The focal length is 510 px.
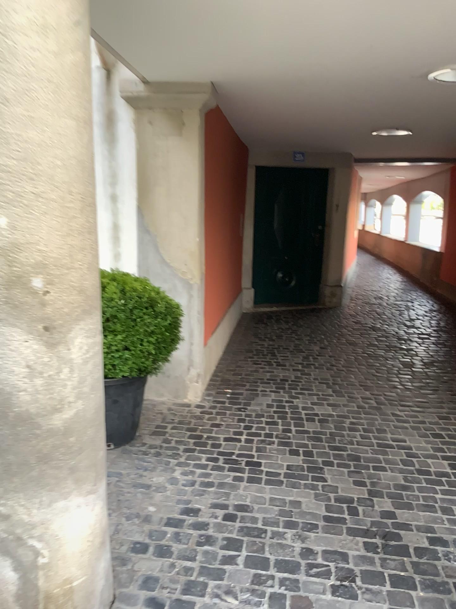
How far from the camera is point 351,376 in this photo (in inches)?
167

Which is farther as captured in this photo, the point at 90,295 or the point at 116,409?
the point at 116,409

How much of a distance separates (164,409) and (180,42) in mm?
2270

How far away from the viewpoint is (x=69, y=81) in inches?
55.8

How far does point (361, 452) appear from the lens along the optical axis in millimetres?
2973

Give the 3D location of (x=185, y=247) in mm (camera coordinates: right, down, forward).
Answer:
(-298, -376, 3473)

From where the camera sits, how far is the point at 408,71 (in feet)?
9.36

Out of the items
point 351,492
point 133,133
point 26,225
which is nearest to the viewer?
point 26,225

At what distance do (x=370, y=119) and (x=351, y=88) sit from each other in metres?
1.17

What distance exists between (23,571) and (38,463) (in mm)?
364

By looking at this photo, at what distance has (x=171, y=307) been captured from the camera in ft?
9.86

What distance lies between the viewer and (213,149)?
4848 millimetres

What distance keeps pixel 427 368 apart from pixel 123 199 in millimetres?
2910

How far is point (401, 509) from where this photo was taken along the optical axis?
7.97 feet

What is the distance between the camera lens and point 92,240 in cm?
157

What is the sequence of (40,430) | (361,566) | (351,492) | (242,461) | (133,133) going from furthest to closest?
(133,133)
(242,461)
(351,492)
(361,566)
(40,430)

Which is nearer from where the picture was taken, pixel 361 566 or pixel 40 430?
pixel 40 430

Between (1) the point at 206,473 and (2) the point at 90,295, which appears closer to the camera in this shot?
(2) the point at 90,295

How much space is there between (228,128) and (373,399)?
292 cm

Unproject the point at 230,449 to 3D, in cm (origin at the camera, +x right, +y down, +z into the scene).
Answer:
(1, 85, 296)

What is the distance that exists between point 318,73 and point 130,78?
1.16m

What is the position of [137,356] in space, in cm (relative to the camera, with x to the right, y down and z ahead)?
(-48, 29, 270)

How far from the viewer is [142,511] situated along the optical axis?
2.35 metres
